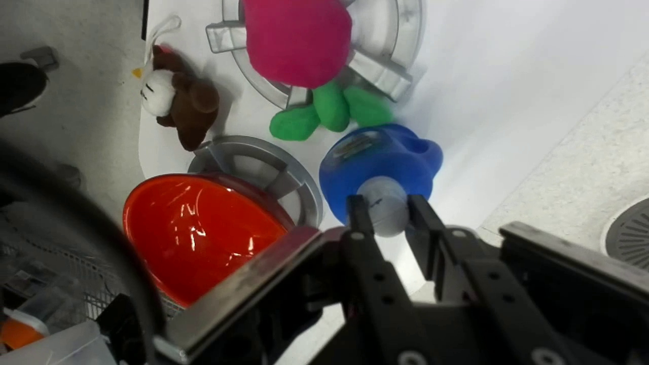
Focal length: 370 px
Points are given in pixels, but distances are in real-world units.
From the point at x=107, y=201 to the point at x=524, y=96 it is 122.7 cm.
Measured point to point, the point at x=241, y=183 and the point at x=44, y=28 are 92.2 cm apart.
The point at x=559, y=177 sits 76.5 cm from the camera.
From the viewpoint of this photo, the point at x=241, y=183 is 27.7 cm away.
